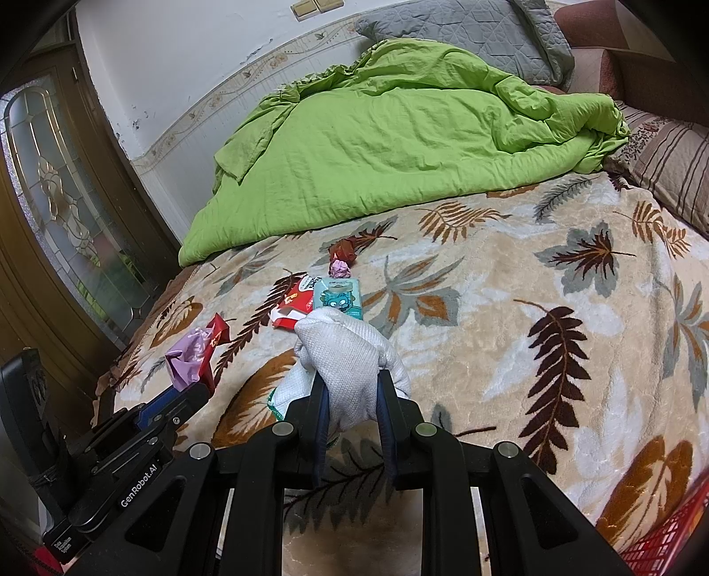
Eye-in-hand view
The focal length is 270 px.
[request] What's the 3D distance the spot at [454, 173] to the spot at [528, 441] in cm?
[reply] roughly 47.2 centimetres
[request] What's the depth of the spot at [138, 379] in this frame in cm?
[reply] roughly 39.6 centimetres
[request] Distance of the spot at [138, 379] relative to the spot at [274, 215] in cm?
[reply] roughly 46.7 centimetres
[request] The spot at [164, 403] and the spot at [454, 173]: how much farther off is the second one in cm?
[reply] roughly 28.9 centimetres
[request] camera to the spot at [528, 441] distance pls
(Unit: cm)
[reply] roughly 13.9 centimetres
